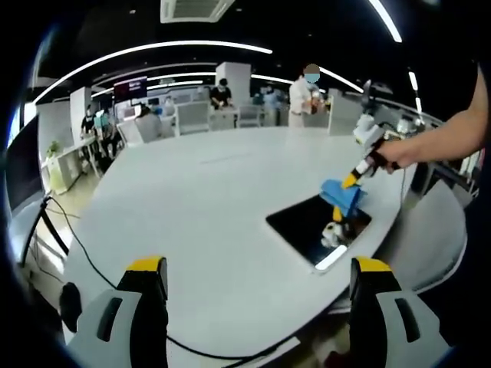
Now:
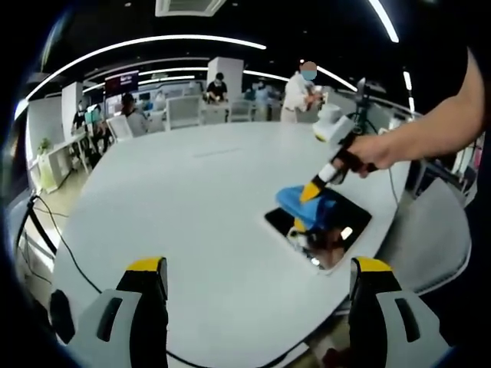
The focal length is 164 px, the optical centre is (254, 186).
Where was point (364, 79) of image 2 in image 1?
[369, 81]
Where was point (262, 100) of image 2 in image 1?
[271, 105]
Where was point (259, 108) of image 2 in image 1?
[268, 112]
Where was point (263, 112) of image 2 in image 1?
[272, 116]
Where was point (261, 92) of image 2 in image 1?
[269, 96]
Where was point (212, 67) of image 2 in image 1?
[219, 71]
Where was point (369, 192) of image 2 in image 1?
[374, 194]
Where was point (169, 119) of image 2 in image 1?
[178, 124]
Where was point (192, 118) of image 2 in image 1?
[201, 123]
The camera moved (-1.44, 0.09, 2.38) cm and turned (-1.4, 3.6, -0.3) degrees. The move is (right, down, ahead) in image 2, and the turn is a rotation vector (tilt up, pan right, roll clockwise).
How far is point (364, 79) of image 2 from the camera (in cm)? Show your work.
Same point in image 1: (369, 81)
Lens distortion: too large to triangulate
Estimated depth ~ 138.1 cm
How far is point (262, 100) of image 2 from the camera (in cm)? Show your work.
Same point in image 1: (271, 105)
Lens distortion: too large to triangulate
Estimated depth ~ 359.0 cm
